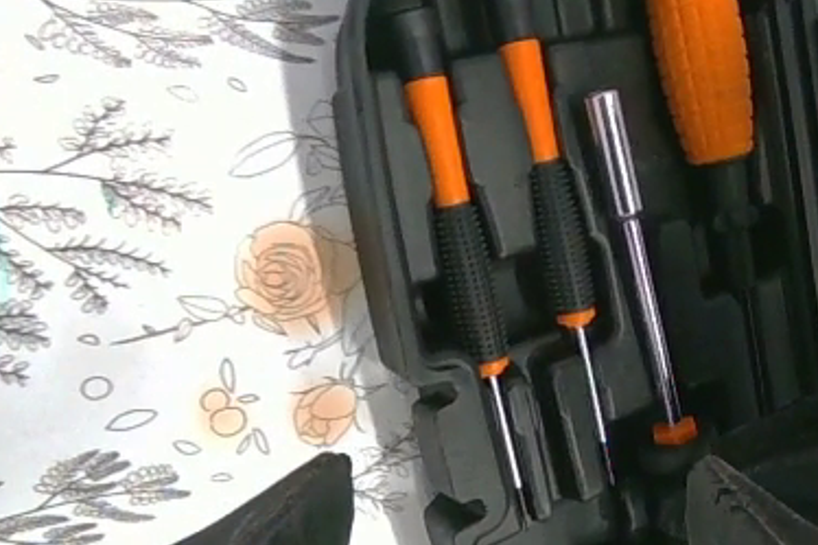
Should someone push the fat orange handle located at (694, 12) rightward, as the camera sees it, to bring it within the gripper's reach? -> no
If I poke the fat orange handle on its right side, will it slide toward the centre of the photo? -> yes
